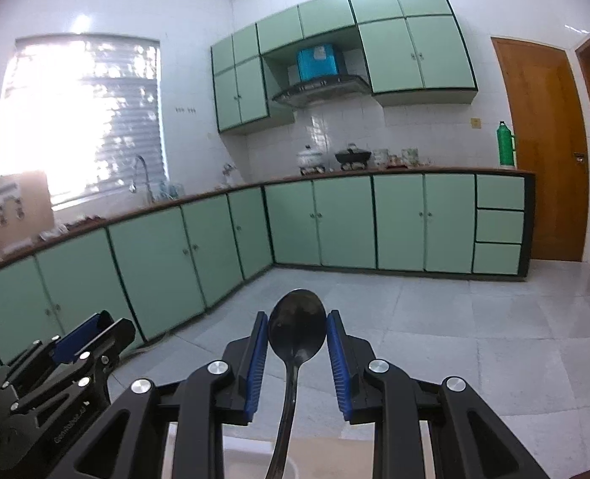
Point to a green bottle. (505, 144)
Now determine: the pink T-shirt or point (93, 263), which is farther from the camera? Not in this picture
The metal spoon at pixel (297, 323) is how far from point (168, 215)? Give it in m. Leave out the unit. 1.46
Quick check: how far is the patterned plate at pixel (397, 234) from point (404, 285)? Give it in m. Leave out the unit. Not in frame
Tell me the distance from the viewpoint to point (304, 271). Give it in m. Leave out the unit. 2.17
